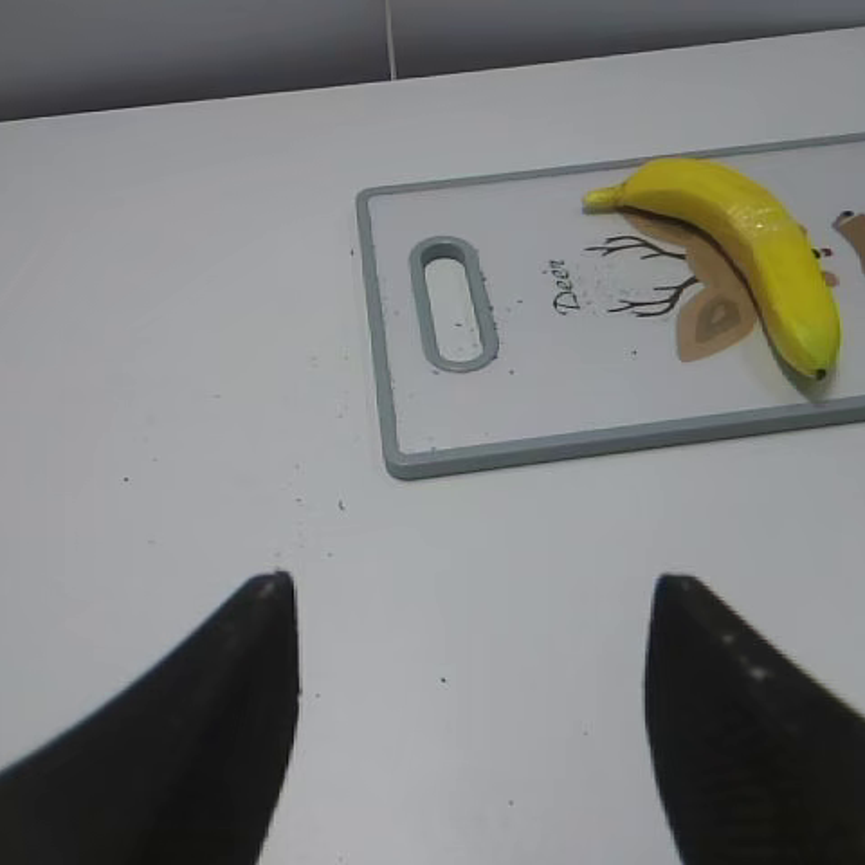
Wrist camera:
(1) The banana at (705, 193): nearer than 270 mm to the end effector's fingertips?
Solution: No.
(2) Does the board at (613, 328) lie left or right of the jaws?
Solution: Right.
(3) What forward advance puts the fingertips level with the board (millimetres)? A rough figure will do.
Solution: 363 mm.
